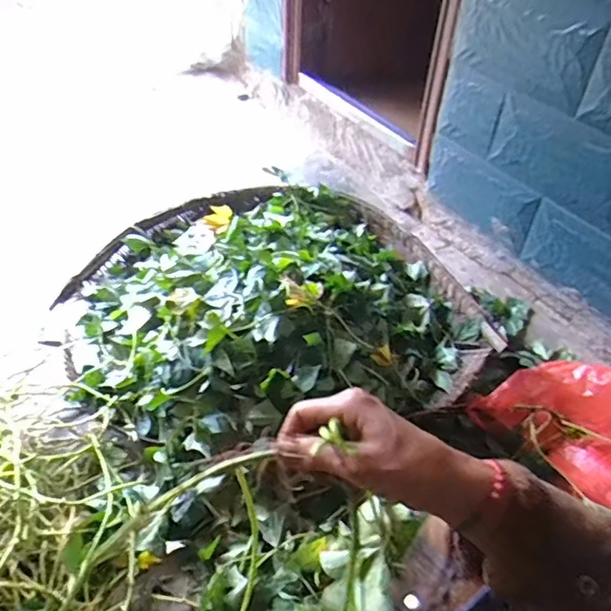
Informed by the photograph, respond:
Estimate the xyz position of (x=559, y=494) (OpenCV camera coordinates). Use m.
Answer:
(0.173, 0.129, 0.360)

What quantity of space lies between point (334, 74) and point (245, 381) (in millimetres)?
1408

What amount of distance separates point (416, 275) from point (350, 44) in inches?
36.71

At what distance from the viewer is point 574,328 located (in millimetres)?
1348

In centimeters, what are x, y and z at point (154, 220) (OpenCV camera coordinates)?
(-42.8, -24.3, 149.7)

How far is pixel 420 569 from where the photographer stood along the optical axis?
0.447 metres

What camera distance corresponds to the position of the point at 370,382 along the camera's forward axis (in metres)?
1.045

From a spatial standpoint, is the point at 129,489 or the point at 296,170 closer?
the point at 129,489

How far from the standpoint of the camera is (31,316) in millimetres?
1398

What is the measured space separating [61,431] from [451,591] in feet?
3.051

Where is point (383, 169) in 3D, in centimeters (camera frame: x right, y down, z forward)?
(25.9, -45.5, 175.9)

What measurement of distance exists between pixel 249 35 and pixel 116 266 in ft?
4.371

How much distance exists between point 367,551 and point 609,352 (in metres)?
1.105

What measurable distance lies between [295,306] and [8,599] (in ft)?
2.224

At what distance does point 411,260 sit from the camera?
4.662 feet

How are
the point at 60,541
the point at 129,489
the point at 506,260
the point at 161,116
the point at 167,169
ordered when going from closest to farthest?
the point at 60,541, the point at 129,489, the point at 506,260, the point at 167,169, the point at 161,116

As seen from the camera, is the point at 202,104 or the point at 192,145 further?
the point at 202,104

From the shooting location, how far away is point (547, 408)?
1.181 meters

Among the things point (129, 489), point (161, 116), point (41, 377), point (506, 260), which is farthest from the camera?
point (161, 116)

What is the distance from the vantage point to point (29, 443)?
3.557ft

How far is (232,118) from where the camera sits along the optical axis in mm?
2184

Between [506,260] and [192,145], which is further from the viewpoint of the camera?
[192,145]

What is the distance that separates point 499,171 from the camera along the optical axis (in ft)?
4.308
